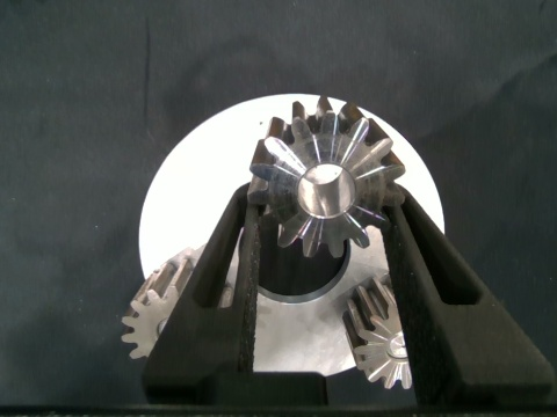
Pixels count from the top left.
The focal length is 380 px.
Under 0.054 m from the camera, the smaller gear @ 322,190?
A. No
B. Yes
A.
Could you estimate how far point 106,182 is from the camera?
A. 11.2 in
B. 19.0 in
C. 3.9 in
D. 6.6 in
D.
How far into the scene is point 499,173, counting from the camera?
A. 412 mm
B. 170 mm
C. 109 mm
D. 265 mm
B.
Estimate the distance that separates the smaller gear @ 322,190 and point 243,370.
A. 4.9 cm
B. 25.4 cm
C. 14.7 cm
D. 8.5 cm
A.
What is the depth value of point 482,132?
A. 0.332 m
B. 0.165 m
B.
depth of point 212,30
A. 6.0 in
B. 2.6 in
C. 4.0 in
A.
